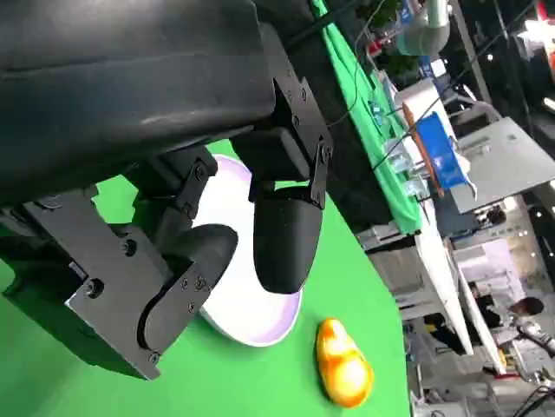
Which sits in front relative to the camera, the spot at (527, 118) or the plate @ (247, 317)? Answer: plate @ (247, 317)
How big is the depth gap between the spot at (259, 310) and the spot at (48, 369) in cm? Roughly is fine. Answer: 17
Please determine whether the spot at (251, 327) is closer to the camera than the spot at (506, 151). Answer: yep
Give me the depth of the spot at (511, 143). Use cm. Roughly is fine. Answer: 143
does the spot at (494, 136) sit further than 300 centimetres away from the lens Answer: nope
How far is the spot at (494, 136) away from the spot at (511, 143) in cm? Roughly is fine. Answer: 10
